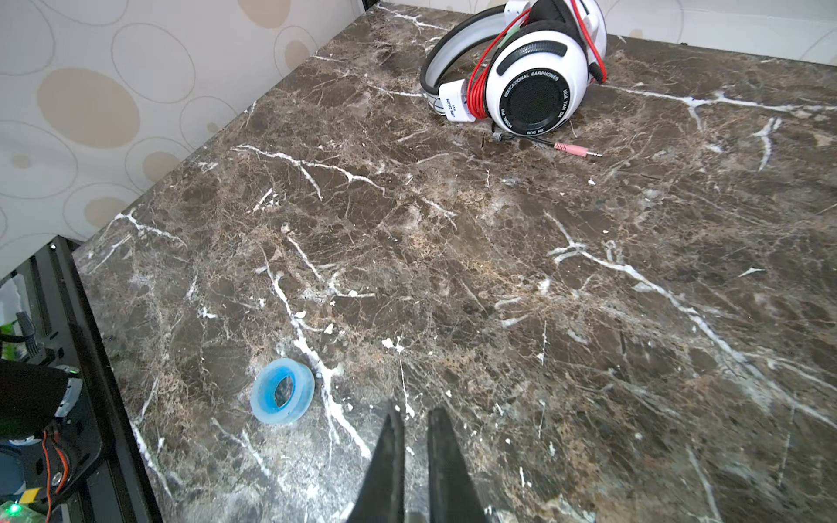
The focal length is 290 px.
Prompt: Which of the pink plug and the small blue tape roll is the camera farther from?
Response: pink plug

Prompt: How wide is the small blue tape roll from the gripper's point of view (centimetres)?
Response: 5.3

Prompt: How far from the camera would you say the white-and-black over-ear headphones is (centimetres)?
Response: 28.7

